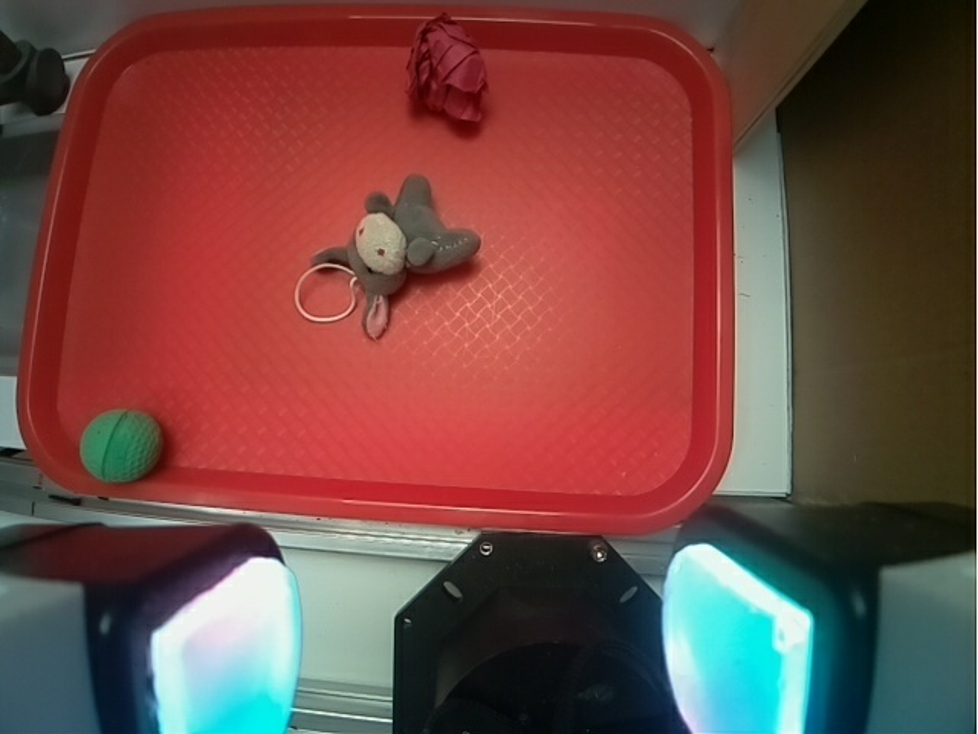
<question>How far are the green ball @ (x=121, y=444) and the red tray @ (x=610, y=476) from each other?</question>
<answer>27.4 cm.</answer>
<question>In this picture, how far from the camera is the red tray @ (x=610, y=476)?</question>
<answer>29.1 cm.</answer>
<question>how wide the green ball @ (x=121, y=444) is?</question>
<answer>4.2 cm.</answer>
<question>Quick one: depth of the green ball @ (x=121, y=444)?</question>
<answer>26.6 cm.</answer>
